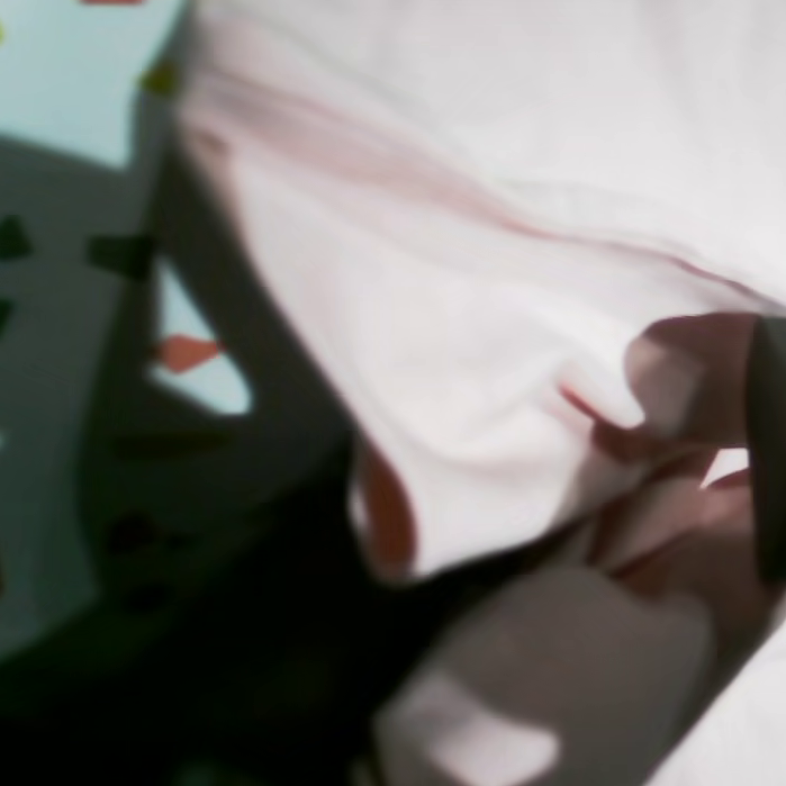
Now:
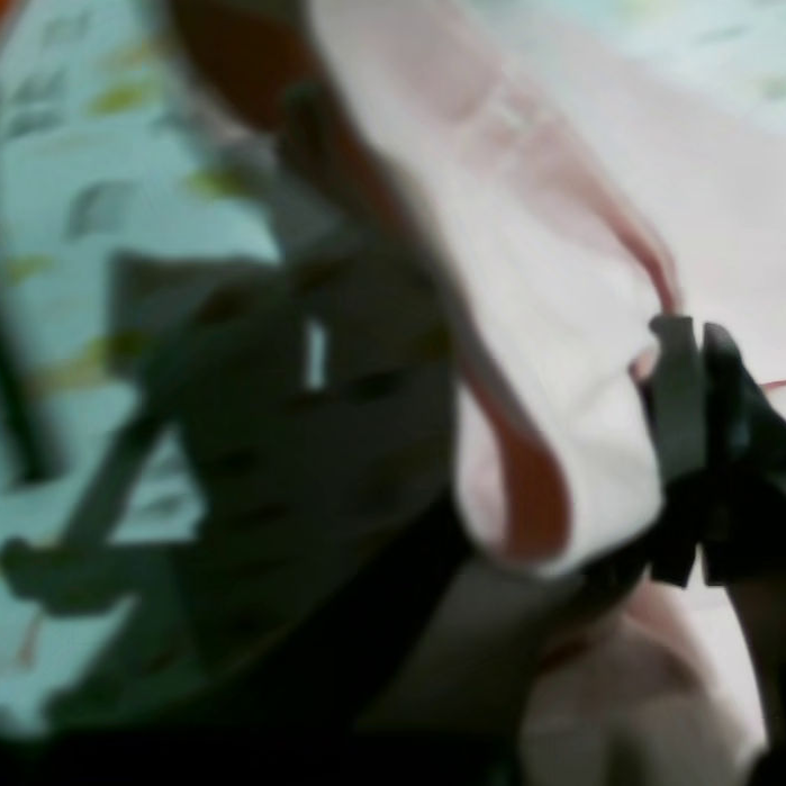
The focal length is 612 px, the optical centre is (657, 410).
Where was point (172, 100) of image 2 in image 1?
out of view
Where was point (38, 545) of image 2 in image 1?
out of view
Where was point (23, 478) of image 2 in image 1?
out of view
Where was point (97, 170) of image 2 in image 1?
out of view
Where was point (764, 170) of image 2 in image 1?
out of view
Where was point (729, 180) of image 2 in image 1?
out of view
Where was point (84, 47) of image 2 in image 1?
out of view
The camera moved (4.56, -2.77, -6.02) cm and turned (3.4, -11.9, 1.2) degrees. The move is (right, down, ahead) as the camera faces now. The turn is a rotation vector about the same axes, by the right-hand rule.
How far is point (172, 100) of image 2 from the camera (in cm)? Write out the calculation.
Same point in image 1: out of view, so can't triangulate
Estimated depth ~ 16.2 cm
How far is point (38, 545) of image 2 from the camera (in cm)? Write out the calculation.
Same point in image 1: out of view, so can't triangulate
Estimated depth ~ 14.9 cm
